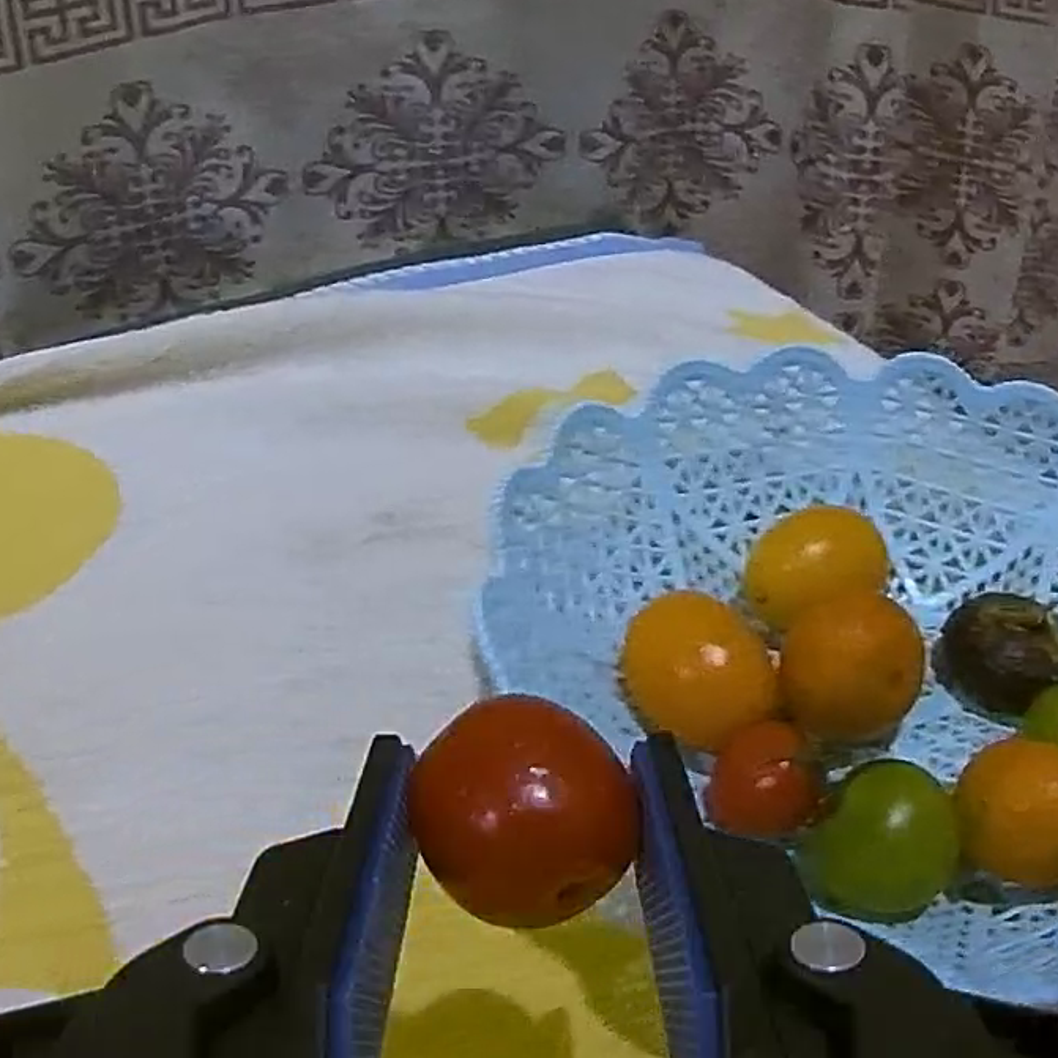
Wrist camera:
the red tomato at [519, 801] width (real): 0.028 m.
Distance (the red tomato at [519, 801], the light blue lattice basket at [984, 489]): 0.236 m.
